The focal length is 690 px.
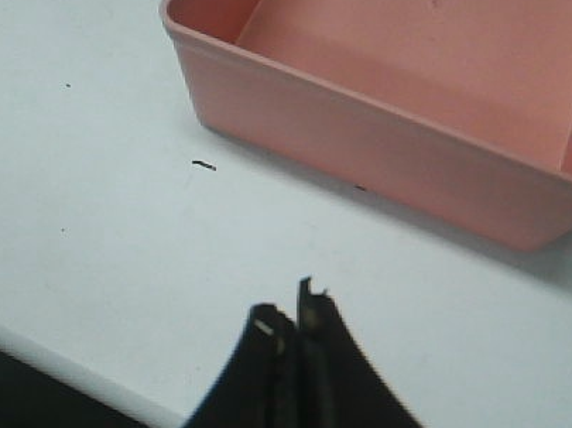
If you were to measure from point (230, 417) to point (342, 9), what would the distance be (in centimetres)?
41.3

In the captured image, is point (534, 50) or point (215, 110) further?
point (534, 50)

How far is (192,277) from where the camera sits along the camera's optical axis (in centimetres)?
38.2

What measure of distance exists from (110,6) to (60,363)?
233mm

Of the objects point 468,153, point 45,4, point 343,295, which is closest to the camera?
point 468,153

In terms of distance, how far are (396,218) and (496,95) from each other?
0.110 metres

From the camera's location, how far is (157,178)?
40.5 centimetres

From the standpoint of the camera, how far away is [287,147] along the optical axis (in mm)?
397

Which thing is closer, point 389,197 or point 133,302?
point 133,302

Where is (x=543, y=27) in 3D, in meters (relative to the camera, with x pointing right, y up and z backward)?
(0.172, 0.125, -0.462)

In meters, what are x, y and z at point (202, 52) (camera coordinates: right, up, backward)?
(-0.041, 0.079, -0.337)

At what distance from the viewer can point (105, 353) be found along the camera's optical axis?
0.362 metres

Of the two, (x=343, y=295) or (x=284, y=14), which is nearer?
(x=343, y=295)

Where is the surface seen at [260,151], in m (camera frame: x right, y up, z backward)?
(-0.015, 0.037, -0.415)

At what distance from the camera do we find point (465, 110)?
0.431 meters

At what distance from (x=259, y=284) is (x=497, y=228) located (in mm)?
133

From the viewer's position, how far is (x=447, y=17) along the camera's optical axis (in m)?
0.460

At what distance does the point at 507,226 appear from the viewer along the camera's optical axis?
37.1 centimetres

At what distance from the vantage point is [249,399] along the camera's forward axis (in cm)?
8.3

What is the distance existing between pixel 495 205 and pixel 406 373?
0.321ft

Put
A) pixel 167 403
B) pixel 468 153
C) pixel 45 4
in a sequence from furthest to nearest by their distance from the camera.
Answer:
pixel 45 4
pixel 167 403
pixel 468 153

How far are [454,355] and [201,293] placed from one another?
0.137m

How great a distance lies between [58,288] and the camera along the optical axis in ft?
1.228
